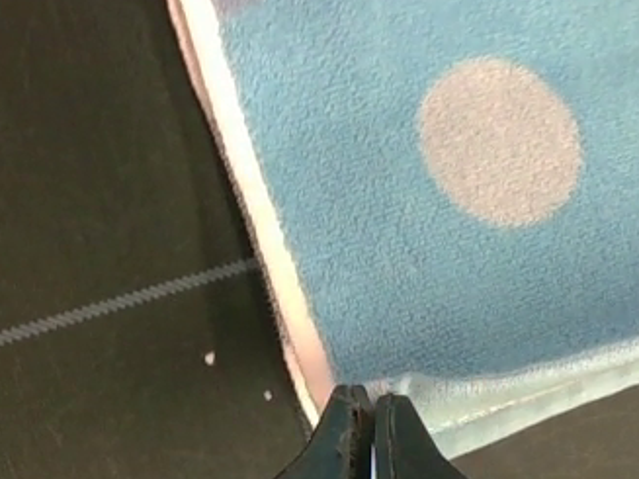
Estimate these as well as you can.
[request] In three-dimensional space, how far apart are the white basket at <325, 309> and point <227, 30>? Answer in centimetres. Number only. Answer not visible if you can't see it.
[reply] not visible
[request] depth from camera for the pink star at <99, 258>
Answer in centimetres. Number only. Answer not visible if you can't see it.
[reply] not visible
[request] Point to the towel, then give the depth in centimetres. Answer not visible if you can't see it.
[reply] <585, 139>, 20.4cm
